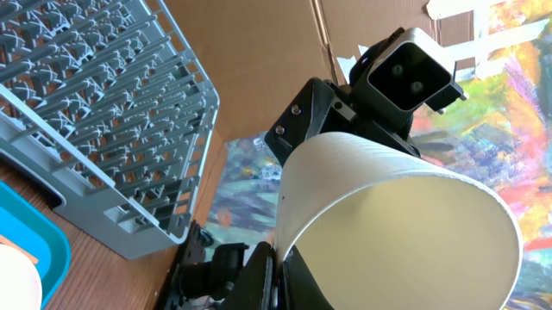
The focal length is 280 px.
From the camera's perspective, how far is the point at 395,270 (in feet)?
0.402

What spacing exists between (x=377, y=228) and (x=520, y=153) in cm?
113.7

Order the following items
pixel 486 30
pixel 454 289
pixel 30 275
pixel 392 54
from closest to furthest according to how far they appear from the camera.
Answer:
pixel 454 289 < pixel 392 54 < pixel 30 275 < pixel 486 30

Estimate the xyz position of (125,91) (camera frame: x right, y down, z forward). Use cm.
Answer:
(-29.2, -12.4, 53.8)

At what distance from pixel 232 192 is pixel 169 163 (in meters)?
0.553

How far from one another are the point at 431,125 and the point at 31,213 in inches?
39.92

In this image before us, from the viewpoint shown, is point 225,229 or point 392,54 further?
point 225,229

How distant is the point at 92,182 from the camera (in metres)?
0.367

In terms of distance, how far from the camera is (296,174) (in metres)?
0.116

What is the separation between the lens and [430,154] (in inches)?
38.54

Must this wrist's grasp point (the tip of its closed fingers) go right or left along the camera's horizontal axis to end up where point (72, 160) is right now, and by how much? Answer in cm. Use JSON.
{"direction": "left", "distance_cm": 24.7}

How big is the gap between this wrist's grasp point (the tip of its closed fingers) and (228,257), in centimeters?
45.0

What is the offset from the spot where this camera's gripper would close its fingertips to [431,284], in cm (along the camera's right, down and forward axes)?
(6.2, 1.7, 1.4)

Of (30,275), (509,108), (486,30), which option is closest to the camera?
(30,275)

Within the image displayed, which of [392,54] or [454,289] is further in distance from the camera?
[392,54]

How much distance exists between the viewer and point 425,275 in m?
0.113

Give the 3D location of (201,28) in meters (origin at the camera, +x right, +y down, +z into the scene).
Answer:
(-0.215, -0.363, 0.795)

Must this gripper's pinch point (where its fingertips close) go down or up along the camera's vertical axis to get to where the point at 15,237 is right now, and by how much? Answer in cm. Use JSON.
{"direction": "down", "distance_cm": 6.4}

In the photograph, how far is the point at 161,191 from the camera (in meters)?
0.550

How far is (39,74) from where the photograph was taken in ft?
1.319

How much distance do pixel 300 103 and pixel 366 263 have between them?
121mm

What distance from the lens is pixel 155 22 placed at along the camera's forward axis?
2.128ft

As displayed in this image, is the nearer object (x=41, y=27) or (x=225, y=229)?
(x=41, y=27)

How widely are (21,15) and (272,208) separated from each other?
933 mm

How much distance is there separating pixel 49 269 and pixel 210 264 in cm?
25.1

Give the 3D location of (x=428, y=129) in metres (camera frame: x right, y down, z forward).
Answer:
(0.504, -0.088, 0.929)

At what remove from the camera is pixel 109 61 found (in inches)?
20.87
